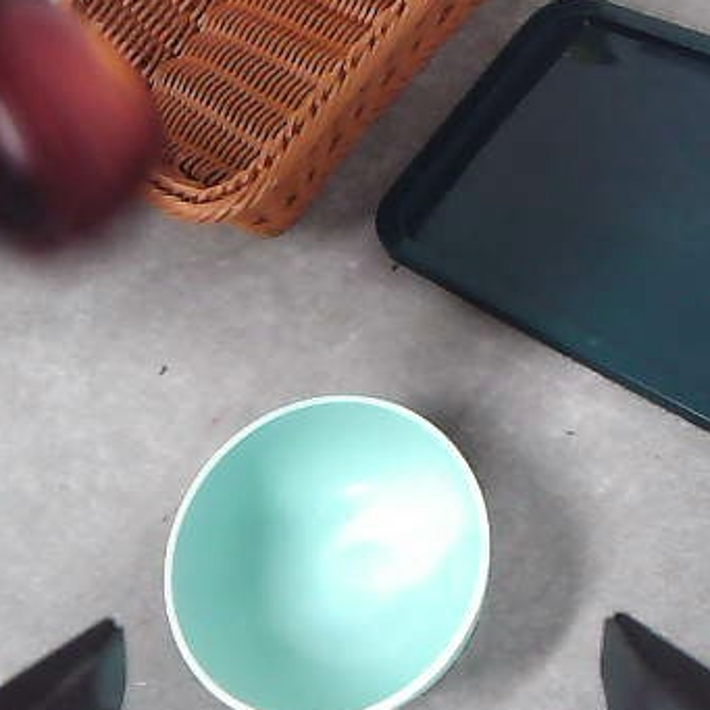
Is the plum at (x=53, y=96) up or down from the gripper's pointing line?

up

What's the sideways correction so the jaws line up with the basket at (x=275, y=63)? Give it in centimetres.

left by 5

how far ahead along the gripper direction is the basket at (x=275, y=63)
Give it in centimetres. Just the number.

44

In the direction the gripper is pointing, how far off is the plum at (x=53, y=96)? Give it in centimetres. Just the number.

8

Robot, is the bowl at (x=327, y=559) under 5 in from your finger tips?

no

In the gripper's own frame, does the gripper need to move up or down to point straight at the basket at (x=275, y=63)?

up

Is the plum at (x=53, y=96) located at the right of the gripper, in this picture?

no

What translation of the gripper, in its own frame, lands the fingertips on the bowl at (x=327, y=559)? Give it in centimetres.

left by 1, down by 12, forward by 23

